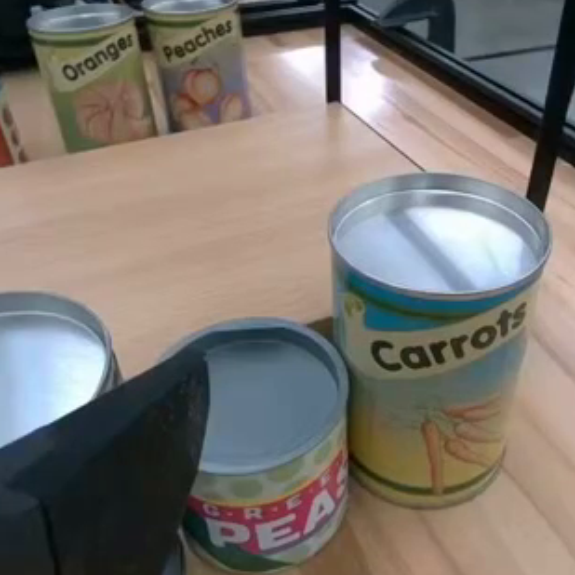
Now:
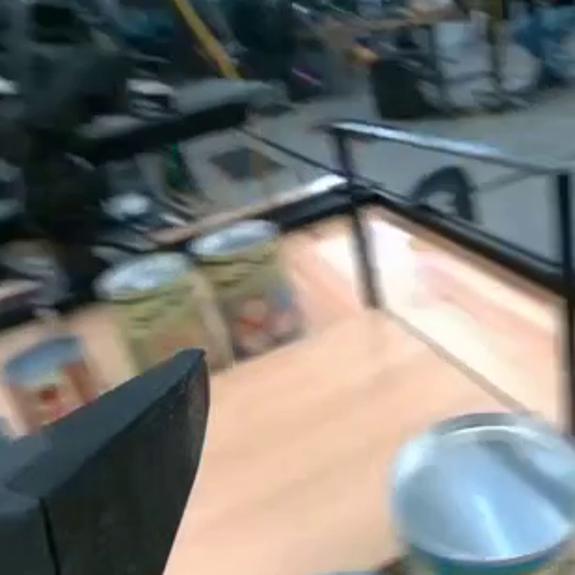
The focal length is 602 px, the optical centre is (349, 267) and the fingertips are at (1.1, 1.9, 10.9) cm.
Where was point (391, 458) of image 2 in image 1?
[334, 210]
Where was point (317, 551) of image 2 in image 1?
[238, 301]
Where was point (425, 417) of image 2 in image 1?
[377, 179]
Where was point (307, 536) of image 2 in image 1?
[230, 288]
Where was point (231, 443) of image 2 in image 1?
[154, 201]
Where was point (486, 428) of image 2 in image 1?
[445, 192]
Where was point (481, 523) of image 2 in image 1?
[425, 266]
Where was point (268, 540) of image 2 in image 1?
[187, 284]
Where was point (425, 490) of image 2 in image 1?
[369, 234]
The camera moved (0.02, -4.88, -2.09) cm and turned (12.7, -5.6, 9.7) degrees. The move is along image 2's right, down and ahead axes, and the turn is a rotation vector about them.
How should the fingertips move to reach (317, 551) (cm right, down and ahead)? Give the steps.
Same point in image 1: (238, 301)
Lens distortion: small
Without the rotation = (238, 301) rotated by (-12.7, 5.6, -9.7) degrees = (314, 451)
Disparity in y = 451 − 551 = -100 px
Pixels from centre = 451 − 267 = 184 px
Depth = (focal length × move down − pixels from centre × move ahead) ÷ disparity = (602 × (-4.88) − 184 × (-2.09)) ÷ (-100) = (-2937.76 − (-384.56)) ÷ (-100) = -2553.2 ÷ (-100) = 25.5 cm
Right of the camera = (x − centre x) × depth ÷ focal length = (317 − 349) × 25.5 ÷ 602 = -1.4 cm
Down from the camera = (y − centre y) × depth ÷ focal length = (551 − 267) × 25.5 ÷ 602 = 12.0 cm
From the fingertips = (right, down, depth) − fingertips = (-1.4, 12.0, 25.5) − (1.1, 1.9, 10.9) = (-2.5, 10.1, 14.6) cm
Between the fingers? no
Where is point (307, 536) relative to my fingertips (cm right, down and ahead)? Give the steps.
Same point in image 1: (230, 288)
Lens distortion: small
Without the rotation = (230, 288) rotated by (-12.7, 5.6, -9.7) degrees = (304, 439)
Disparity in y = 439 − 536 = -97 px
Pixels from centre = 439 − 267 = 172 px
Depth = (focal length × move down − pixels from centre × move ahead) ÷ disparity = (602 × (-4.88) − 172 × (-2.09)) ÷ (-97) = (-2937.76 − (-359.48)) ÷ (-97) = -2578.28 ÷ (-97) = 26.6 cm
Right of the camera = (x − centre x) × depth ÷ focal length = (307 − 349) × 26.6 ÷ 602 = -1.9 cm
Down from the camera = (y − centre y) × depth ÷ focal length = (536 − 267) × 26.6 ÷ 602 = 11.9 cm
From the fingertips = (right, down, depth) − fingertips = (-1.9, 11.9, 26.6) − (1.1, 1.9, 10.9) = (-3.0, 10.0, 15.7) cm
Between the fingers? no
